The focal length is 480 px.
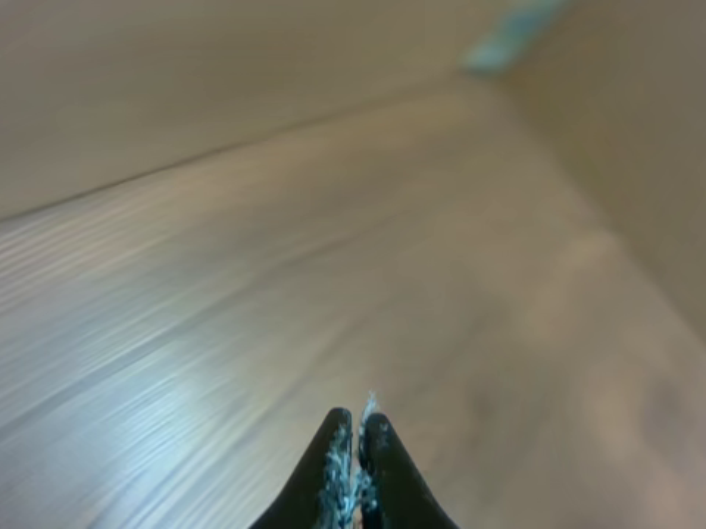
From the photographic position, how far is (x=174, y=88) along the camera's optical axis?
0.436 metres

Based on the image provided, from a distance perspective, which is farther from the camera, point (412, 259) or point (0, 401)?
point (412, 259)

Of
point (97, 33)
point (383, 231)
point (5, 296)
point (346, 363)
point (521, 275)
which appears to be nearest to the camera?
point (97, 33)

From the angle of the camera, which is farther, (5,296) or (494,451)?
(494,451)

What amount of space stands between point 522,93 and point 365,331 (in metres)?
0.646

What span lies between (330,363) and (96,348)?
0.739ft

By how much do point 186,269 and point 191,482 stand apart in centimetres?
20.3

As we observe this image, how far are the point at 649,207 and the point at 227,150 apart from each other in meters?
0.744

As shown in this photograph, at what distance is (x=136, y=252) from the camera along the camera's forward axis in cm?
47.8

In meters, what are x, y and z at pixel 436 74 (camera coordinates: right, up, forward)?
(0.143, 0.328, 0.819)

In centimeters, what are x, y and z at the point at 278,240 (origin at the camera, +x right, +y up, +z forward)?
(-8.6, 2.8, 55.9)

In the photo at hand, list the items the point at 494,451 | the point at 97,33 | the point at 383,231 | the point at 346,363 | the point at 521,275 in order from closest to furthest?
1. the point at 97,33
2. the point at 346,363
3. the point at 494,451
4. the point at 383,231
5. the point at 521,275

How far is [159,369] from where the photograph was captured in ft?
1.443

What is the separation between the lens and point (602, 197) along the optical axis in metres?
0.904

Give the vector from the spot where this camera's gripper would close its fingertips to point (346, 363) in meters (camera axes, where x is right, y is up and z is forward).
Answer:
(-0.008, -0.076, 0.432)

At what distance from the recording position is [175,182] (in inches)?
20.96

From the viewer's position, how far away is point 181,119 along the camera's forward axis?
1.584ft

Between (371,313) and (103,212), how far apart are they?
0.307 m

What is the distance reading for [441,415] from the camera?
0.552 metres

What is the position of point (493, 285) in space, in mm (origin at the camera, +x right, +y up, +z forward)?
(204, -31, 688)

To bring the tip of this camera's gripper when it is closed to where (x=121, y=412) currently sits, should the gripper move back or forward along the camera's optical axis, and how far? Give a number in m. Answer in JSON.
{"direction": "forward", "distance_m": 0.316}

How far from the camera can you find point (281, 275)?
1.771ft

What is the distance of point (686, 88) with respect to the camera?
74.5cm

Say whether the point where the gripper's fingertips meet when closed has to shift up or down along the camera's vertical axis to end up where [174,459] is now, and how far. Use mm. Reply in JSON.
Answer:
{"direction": "down", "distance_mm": 134}

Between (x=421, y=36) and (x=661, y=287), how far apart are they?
655 mm

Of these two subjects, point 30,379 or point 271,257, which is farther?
point 271,257

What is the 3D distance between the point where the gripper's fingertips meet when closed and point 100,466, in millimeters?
379
